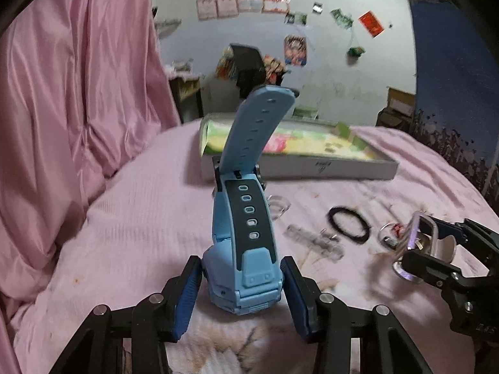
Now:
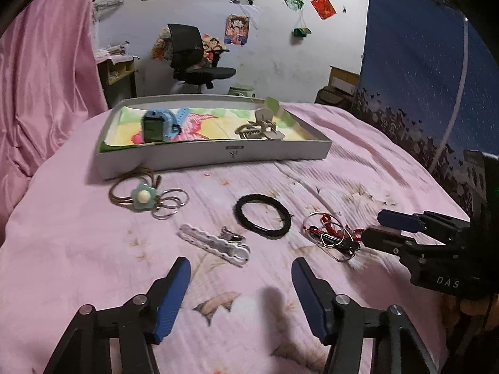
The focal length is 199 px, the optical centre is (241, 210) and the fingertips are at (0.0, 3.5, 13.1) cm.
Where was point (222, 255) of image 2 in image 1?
[322, 252]
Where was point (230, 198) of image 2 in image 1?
[322, 208]
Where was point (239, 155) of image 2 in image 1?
[325, 172]
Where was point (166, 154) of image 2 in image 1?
[267, 165]
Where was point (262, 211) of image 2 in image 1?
[348, 221]
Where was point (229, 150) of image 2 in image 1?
[318, 166]
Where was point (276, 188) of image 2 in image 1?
[357, 202]
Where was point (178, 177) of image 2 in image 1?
[277, 187]
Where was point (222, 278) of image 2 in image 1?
[325, 268]
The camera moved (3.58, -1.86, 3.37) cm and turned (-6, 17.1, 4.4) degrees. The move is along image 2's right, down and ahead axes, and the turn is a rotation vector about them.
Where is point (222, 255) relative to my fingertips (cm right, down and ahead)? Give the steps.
In image 1: (322, 252)
Lens distortion: too large to triangulate
Depth ≈ 14.1 cm
Right of the camera = (x − centre x) × depth / focal length = (222 − 241) × 14.1 / 199 = -1.3 cm
Down from the camera = (y − centre y) × depth / focal length = (255 − 210) × 14.1 / 199 = 3.2 cm
From the fingertips = (right, down, depth) − fingertips = (-1.3, 3.2, 14.1) − (0.0, 3.5, 13.1) = (-1.3, -0.3, 1.0) cm
Between the fingers? maybe
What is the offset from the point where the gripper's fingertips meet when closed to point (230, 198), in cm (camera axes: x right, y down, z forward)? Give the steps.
In image 1: (322, 208)
Lens distortion: too large to triangulate
Depth ≈ 19.6 cm
Right of the camera = (x − centre x) × depth / focal length = (230 − 241) × 19.6 / 199 = -1.1 cm
Down from the camera = (y − centre y) × depth / focal length = (198 − 210) × 19.6 / 199 = -1.2 cm
From the fingertips = (right, down, depth) − fingertips = (-1.1, -1.2, 19.6) − (0.0, 3.5, 13.1) = (-1.1, -4.7, 6.5) cm
Between the fingers? no
